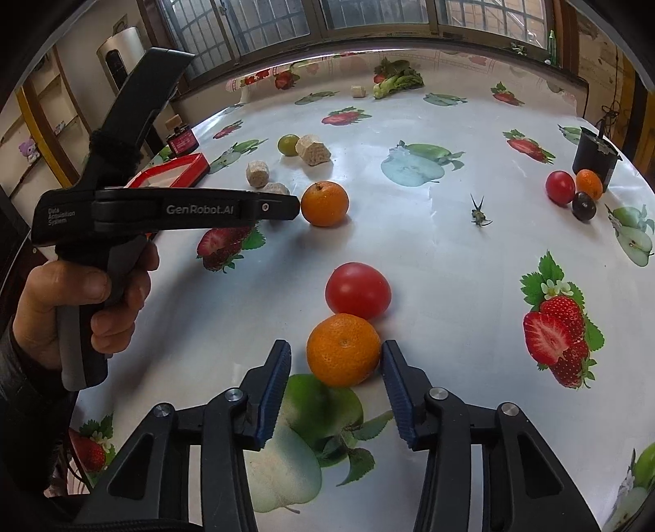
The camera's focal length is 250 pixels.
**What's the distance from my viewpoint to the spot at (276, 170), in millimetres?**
254 millimetres

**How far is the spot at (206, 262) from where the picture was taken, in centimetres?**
19.3 centimetres

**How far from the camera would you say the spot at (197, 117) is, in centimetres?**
150.9 centimetres

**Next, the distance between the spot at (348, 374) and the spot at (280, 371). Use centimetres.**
2.9 centimetres

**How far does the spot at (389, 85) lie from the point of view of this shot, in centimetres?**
34.5 centimetres

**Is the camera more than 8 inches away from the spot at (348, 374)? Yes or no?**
No

